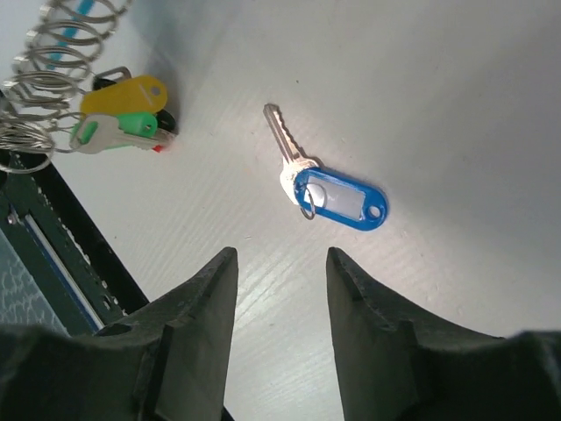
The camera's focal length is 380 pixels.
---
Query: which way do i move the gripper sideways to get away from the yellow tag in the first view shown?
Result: right
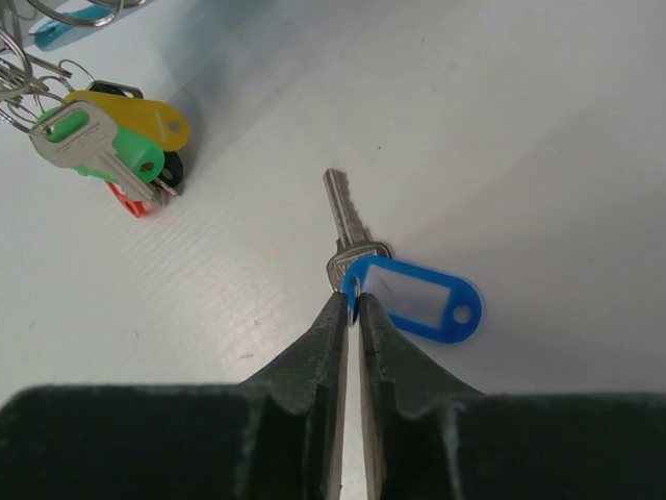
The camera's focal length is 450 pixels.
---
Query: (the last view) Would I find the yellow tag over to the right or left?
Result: left
